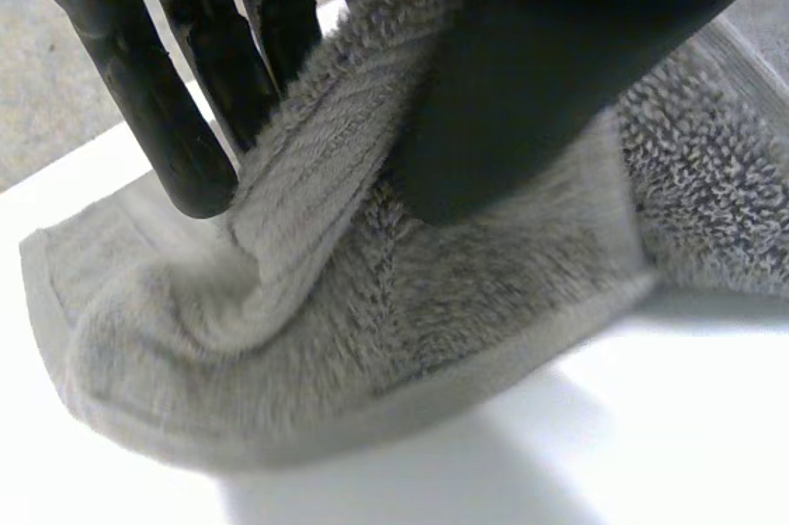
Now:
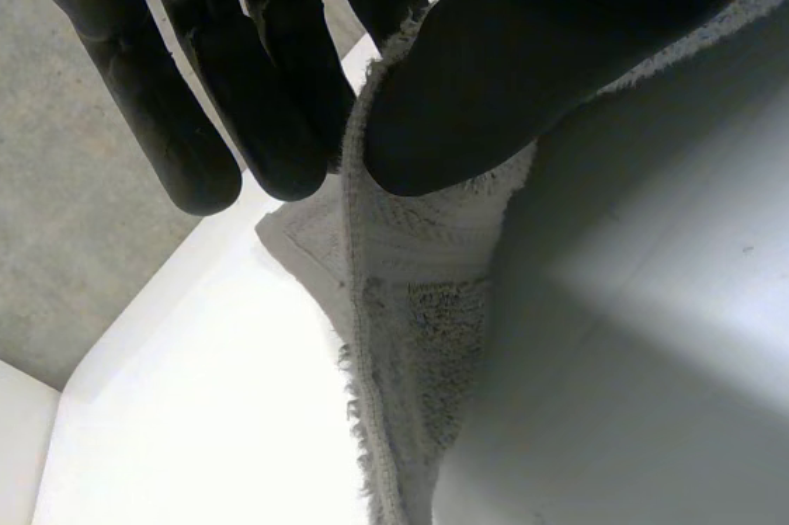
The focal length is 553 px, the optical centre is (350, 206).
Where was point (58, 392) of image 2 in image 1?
out of view
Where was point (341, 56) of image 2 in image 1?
hidden
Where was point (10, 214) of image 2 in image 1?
out of view
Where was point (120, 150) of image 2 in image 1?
out of view
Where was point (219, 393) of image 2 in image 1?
out of view
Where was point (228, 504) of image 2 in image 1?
out of view
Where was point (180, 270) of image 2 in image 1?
out of view
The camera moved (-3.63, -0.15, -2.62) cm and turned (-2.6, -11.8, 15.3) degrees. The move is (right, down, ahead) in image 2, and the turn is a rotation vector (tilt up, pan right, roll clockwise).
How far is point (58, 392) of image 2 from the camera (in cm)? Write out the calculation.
In image 1: out of view, so can't triangulate
Estimated depth ≈ 62.6 cm
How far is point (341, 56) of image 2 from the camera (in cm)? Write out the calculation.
In image 1: hidden, so can't triangulate
Estimated depth ≈ 69.1 cm
